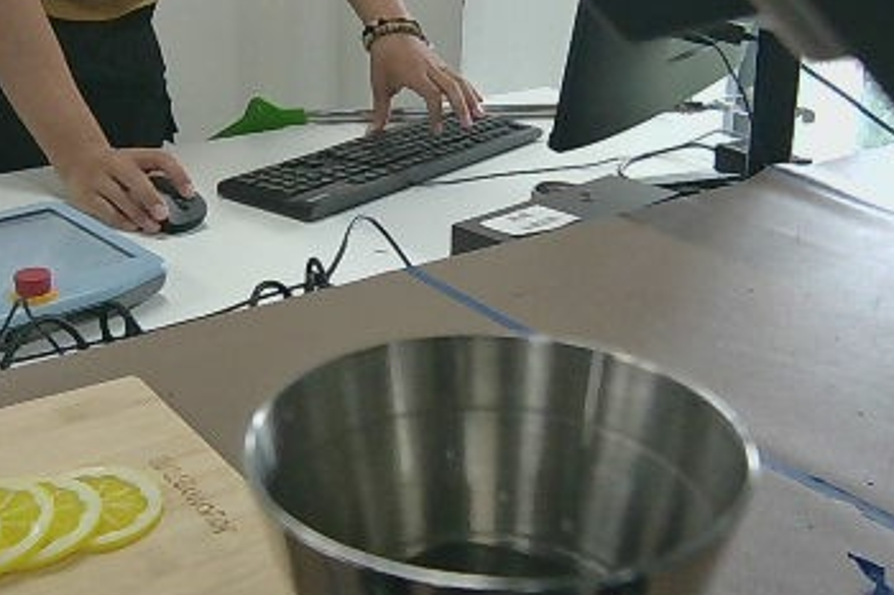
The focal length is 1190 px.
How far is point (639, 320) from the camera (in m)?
0.74
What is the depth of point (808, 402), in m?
0.64
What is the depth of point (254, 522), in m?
0.49
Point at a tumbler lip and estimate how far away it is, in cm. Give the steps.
Location: (259, 458)
Edges: (245, 456), (759, 470)
Apparent size = √((759 - 245)² + (470 - 456)²) = 514 px
Actual size ≈ 5.9 cm
Distance = focal length × actual size / apparent size = 1190 × 5.9 / 514 = 13.7 cm
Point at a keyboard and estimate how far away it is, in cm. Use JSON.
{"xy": [343, 177], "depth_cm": 128.9}
